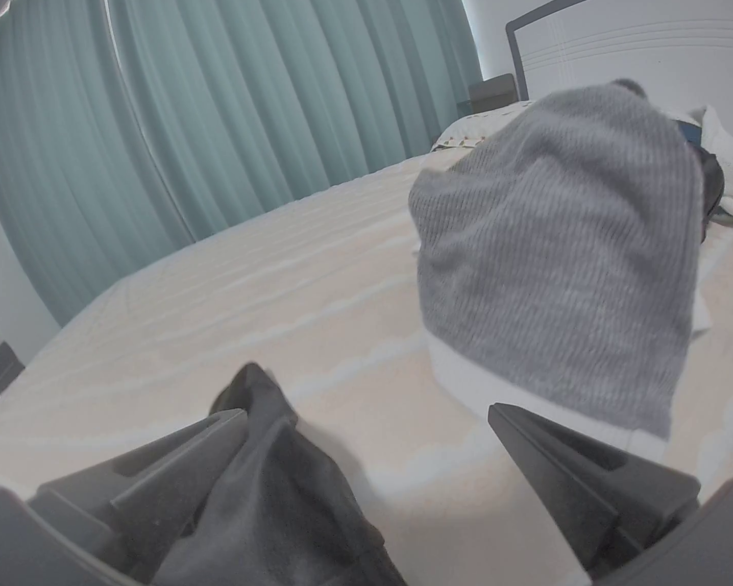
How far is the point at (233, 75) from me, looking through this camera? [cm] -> 90.3 centimeters
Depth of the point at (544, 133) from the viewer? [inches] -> 4.2 inches
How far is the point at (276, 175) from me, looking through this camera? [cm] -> 117.0 centimeters
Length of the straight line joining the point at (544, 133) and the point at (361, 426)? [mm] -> 181 millimeters
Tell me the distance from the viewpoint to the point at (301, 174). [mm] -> 1194 millimeters
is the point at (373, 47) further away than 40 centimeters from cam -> yep
